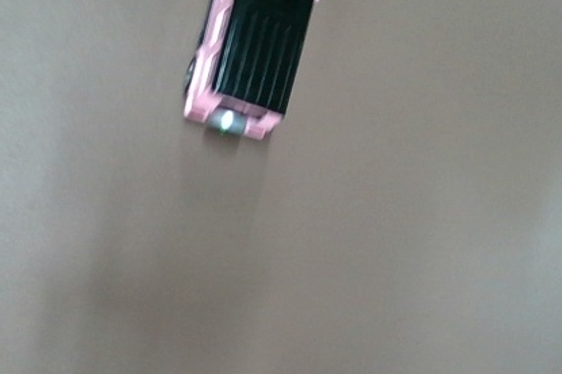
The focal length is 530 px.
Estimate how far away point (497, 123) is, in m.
0.364
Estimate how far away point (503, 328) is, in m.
0.384
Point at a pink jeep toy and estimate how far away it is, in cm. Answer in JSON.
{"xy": [242, 70], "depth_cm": 27.0}
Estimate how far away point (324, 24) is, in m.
0.322
